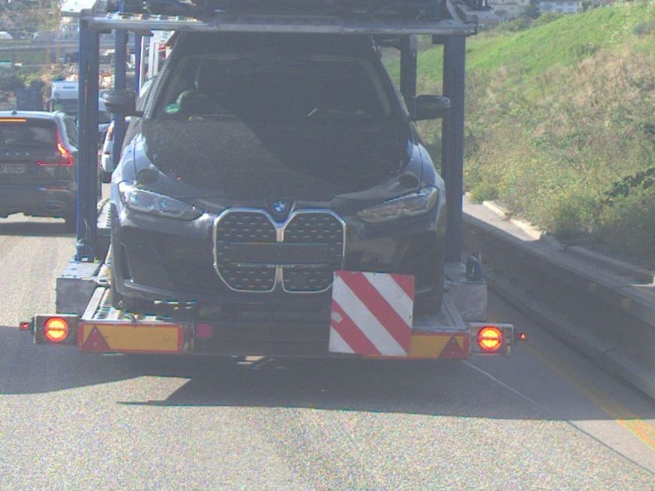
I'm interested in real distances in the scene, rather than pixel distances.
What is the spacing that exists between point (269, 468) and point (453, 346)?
2.50m

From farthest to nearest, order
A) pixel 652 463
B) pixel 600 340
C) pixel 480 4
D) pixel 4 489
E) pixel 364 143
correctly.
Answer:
pixel 600 340
pixel 480 4
pixel 364 143
pixel 652 463
pixel 4 489

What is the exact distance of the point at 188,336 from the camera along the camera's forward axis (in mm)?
13738

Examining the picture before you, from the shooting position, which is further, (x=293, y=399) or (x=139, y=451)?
(x=293, y=399)

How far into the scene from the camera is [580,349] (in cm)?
1759

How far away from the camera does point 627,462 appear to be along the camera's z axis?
38.8 feet

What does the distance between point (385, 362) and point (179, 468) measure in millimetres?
2350

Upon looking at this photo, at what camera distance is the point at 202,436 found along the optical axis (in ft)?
41.7

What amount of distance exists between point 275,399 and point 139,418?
1180 mm

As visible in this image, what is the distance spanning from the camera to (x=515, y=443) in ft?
41.1

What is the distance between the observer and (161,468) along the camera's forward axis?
11.5 metres

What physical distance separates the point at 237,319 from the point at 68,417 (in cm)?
208

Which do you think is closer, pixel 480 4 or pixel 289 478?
pixel 289 478

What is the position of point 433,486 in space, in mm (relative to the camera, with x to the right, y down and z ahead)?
(440, 1002, 11067)

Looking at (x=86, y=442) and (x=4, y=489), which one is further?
(x=86, y=442)

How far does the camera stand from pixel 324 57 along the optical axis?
50.4 feet

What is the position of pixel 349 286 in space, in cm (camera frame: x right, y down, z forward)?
(11, 21, 1316)

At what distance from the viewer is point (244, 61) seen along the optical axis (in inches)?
612

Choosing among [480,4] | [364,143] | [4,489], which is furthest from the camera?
[480,4]

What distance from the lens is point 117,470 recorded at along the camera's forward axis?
37.2ft

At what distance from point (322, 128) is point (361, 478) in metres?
3.14

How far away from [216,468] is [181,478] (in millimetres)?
231

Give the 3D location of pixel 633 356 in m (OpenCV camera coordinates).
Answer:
(1.82, 0.66, 15.80)
